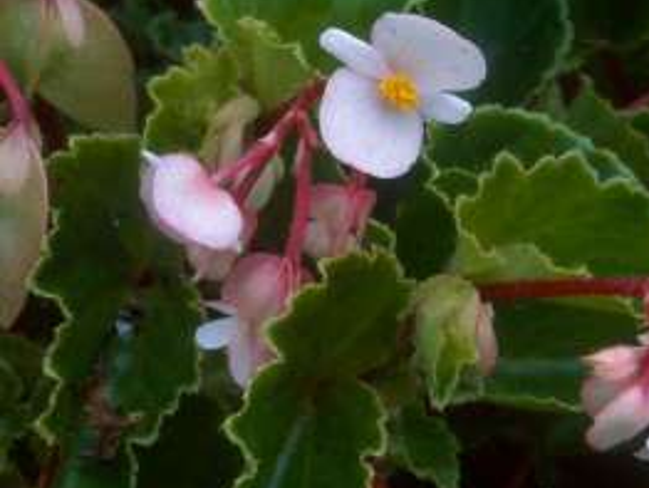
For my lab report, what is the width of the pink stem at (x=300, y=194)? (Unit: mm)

Edge to edge, the pink stem at (x=300, y=194) spans 2 mm.

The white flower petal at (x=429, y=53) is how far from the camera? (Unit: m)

The white flower petal at (x=429, y=53) has a depth from the camera of 0.434 m.

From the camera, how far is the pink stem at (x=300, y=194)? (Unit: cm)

Relative to the camera, the pink stem at (x=300, y=194) sits at a depth of 42.9 cm.

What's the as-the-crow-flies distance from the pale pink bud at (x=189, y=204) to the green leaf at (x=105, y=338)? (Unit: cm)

From the pale pink bud at (x=189, y=204) to the green leaf at (x=105, y=338) it is 5.8 cm.

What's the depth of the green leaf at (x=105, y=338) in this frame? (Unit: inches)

In this image, the depth of the green leaf at (x=105, y=338) is roughly 18.4 in.

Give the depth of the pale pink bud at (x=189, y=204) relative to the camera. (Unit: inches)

The z-distance from the camera to the pale pink bud at (x=189, y=204) is 16.3 in.

